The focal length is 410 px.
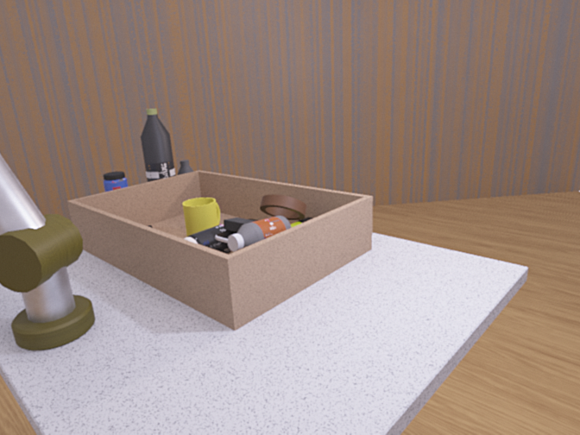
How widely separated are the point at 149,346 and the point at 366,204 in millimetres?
499

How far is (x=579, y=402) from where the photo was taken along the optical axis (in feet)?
5.54

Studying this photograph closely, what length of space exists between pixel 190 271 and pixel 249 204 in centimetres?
47.3

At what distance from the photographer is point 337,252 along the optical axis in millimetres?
813

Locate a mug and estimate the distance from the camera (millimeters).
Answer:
(200, 214), 927 millimeters

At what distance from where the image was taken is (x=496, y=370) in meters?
1.88

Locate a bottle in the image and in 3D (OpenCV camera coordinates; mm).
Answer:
(156,148), at (-396, -204, 1208)

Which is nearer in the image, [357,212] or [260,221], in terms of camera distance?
[260,221]

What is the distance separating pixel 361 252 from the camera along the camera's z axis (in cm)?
88.3

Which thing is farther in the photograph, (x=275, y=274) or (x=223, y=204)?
(x=223, y=204)

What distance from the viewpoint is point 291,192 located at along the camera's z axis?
1013 millimetres

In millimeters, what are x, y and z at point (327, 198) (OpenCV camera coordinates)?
(84, -44, 944)

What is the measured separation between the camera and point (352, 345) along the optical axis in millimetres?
589

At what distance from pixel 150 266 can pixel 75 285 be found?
177 millimetres

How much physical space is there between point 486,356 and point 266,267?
5.581ft

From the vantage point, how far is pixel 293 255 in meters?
0.71

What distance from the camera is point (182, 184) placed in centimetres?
120.9

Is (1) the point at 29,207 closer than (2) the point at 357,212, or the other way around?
(1) the point at 29,207

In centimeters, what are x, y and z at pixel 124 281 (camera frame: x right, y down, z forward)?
(-33.2, 12.9, 81.2)
